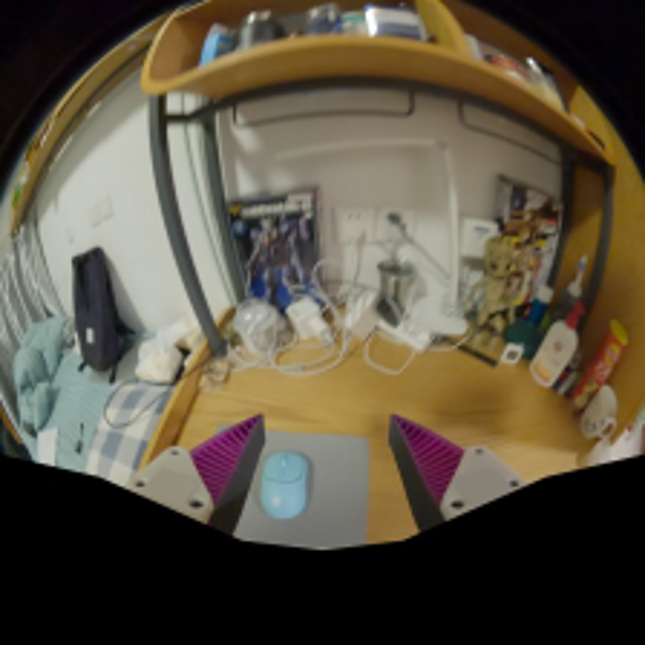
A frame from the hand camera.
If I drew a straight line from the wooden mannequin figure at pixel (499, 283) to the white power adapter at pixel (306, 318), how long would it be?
438mm
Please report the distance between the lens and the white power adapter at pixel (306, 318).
Around 537mm.
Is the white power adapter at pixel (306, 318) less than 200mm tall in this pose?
Yes
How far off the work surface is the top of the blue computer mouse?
It reaches 29mm.
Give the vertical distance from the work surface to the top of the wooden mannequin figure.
Its top is 220mm up.
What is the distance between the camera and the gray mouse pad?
I'd estimate 272mm.
